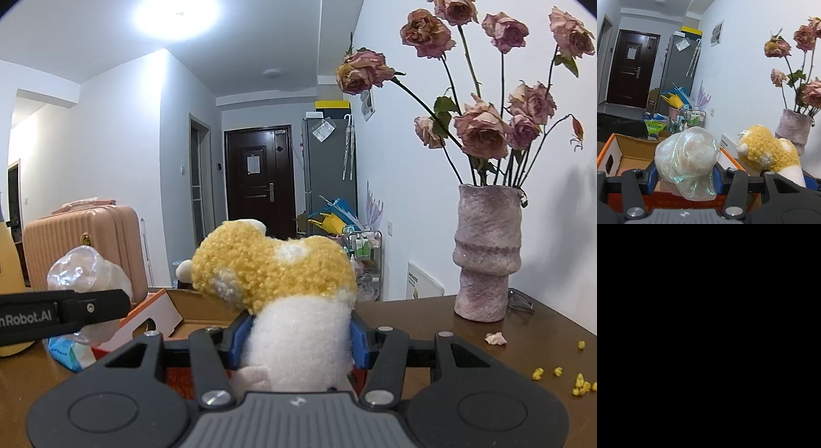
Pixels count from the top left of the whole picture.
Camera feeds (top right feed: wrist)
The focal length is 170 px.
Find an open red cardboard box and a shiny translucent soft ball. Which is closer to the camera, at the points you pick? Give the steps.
Open red cardboard box: pixel (605, 160), depth ~ 32.3 cm
Shiny translucent soft ball: pixel (688, 162), depth ~ 11.7 cm
Compare the depths: 11.7 < 32.3
Answer: shiny translucent soft ball
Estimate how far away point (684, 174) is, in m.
0.118
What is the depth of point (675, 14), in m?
3.798
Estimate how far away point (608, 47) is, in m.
3.532
